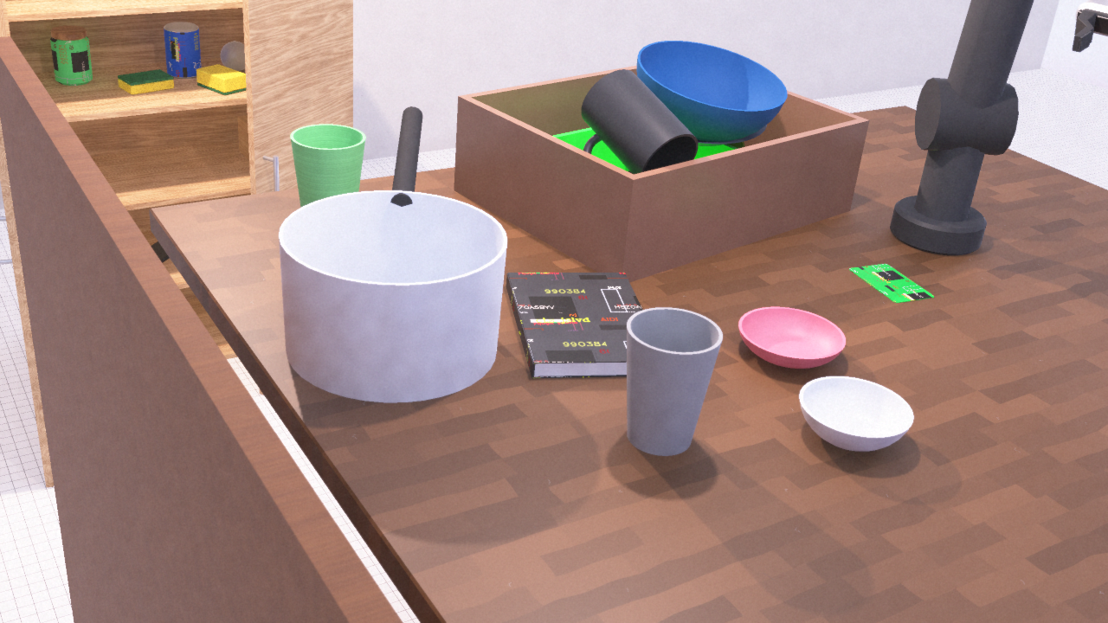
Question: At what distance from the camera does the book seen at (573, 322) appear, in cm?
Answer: approximately 112.9 cm

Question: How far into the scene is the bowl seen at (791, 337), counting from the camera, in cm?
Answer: approximately 116.3 cm

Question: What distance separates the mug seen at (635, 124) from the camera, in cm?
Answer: approximately 125.0 cm

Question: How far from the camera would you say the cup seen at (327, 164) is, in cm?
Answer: approximately 124.4 cm

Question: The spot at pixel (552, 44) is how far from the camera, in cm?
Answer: approximately 419.8 cm

